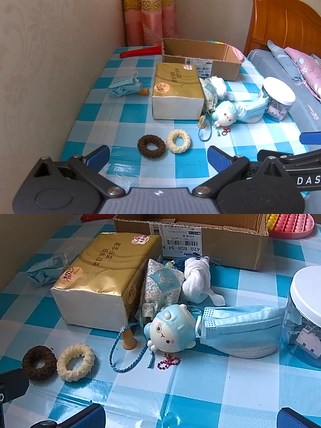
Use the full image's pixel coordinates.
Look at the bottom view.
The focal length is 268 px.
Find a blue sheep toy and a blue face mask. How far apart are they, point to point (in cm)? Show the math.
Blue sheep toy: pixel (171, 330), depth ~ 25.9 cm
Blue face mask: pixel (242, 330), depth ~ 25.6 cm
Offset across the image ~ 6.9 cm
Depth offset = 25.9 - 25.6 = 0.3 cm
Total distance = sqrt(offset across the image**2 + depth offset**2) = sqrt(6.9**2 + 0.3**2) = 6.9 cm
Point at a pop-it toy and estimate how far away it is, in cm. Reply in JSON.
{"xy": [289, 217], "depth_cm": 50.1}
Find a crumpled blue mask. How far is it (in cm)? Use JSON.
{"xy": [44, 269], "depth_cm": 34.3}
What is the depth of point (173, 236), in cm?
36.1
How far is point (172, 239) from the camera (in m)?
0.367
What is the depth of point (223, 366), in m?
0.280
